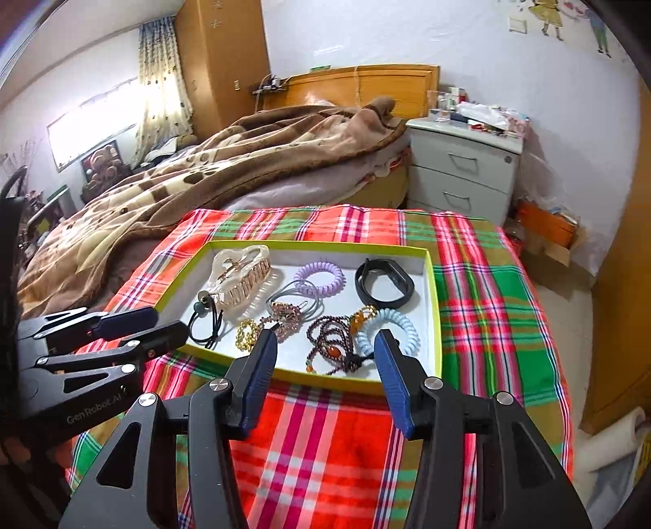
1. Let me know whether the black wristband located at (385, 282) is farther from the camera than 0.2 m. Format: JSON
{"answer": true}
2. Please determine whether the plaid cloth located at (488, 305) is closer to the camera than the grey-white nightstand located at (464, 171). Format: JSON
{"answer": true}
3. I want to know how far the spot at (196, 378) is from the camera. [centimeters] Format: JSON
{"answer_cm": 19.4}
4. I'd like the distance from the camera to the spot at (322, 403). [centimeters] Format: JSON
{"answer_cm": 17.6}
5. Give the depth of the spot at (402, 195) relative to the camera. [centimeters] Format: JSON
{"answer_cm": 89.4}
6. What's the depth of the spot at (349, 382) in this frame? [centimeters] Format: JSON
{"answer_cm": 16.0}
